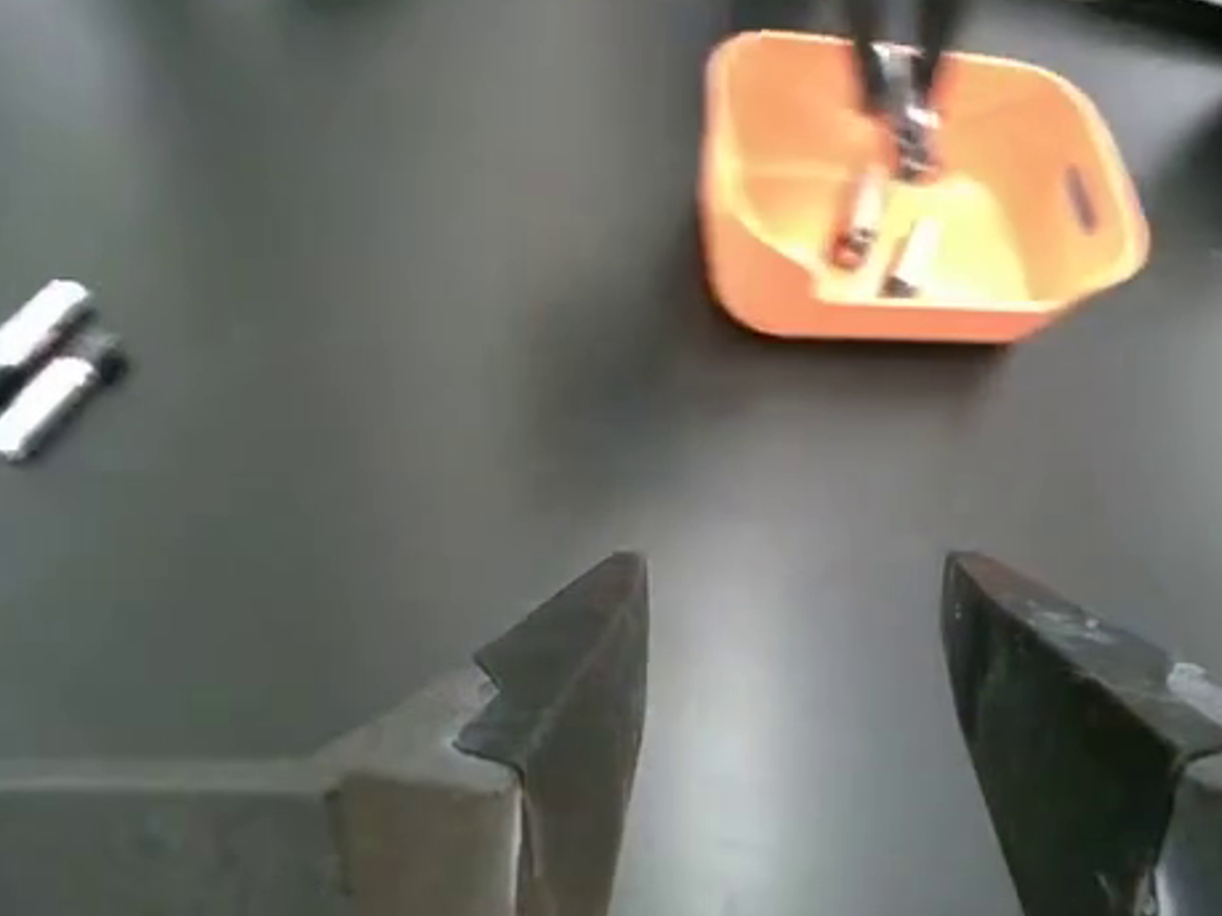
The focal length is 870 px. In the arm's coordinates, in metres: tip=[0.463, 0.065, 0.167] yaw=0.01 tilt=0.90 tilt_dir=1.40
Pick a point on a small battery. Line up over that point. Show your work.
Small battery: at (33, 334)
Going straight down, the gripper lands at: (608, 786)
Gap right in the picture ~ -0.185 m
Gap up in the picture ~ 0.121 m
Picture right, in the arm's axes = (cos(yaw), sin(yaw)) = (cos(0.01), sin(0.01)) = (1.000, 0.010)
Picture up, in the arm's axes = (-sin(yaw), cos(yaw)) = (-0.010, 1.000)
Move = gap right * picture right + gap up * picture up = -0.185 * (1.000, 0.010) + 0.121 * (-0.010, 1.000) = (-0.186, 0.119) m
New position = tip + move = (0.463, 0.065) + (-0.186, 0.119) = (0.277, 0.184) m
Distance to move = sqrt((-0.186)**2 + 0.119**2) = 0.221 m
Already lined up (within 0.02 m)? 0.221 >= 0.02, so no
